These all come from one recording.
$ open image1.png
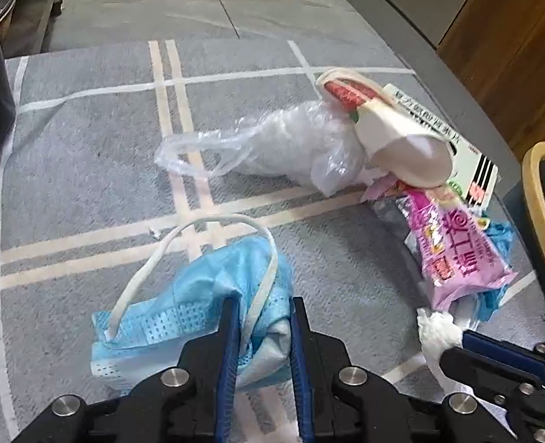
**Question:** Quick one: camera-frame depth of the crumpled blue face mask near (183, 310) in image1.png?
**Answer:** ~11.6 cm.

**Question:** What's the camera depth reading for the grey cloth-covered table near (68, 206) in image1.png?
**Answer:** ~17.8 cm.

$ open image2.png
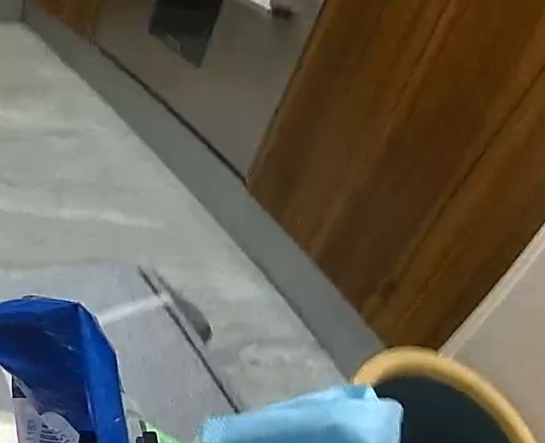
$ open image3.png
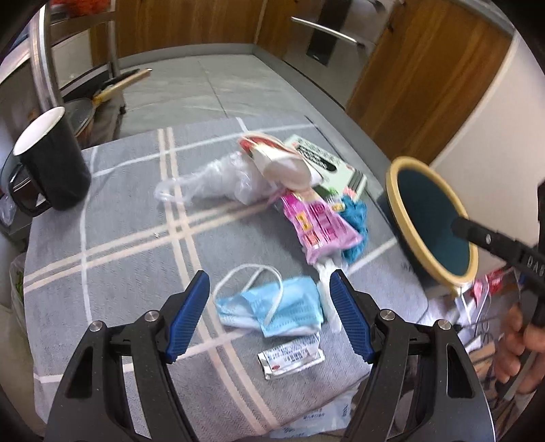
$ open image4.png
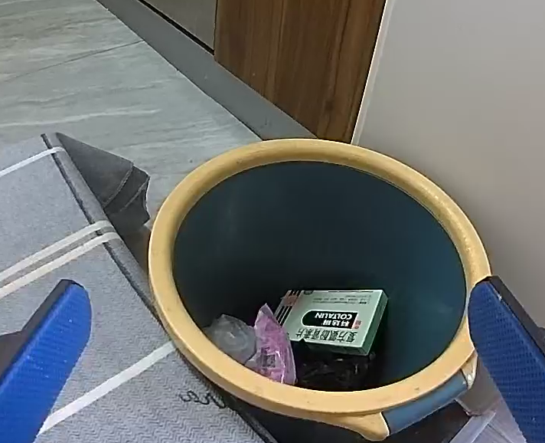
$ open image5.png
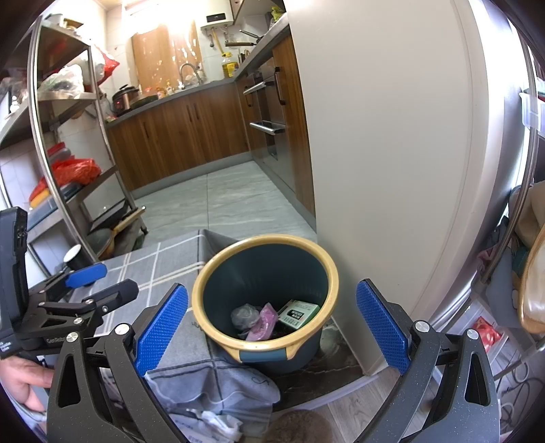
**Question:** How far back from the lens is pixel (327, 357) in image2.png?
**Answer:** ~78.8 cm.

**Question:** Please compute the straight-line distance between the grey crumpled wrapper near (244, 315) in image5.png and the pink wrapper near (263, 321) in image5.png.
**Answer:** ~4.6 cm.

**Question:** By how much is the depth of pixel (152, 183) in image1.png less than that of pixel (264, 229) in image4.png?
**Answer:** 26.0 cm.

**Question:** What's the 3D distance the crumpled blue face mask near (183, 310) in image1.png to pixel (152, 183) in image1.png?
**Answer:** ~10.8 cm.

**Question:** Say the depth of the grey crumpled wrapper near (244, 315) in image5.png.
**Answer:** ~43.3 cm.

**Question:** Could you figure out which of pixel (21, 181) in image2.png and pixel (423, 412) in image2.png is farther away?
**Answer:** Pixel (21, 181) in image2.png.

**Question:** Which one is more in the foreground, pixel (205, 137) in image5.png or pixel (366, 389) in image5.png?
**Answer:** Pixel (366, 389) in image5.png.

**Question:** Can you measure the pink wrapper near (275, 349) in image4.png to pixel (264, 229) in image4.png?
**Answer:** ~11.9 cm.

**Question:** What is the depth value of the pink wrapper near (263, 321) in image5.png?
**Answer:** ~44.6 cm.

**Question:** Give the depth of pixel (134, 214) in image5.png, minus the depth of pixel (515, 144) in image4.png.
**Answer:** 47.0 cm.

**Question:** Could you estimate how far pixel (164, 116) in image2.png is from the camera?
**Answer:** ~100.9 cm.

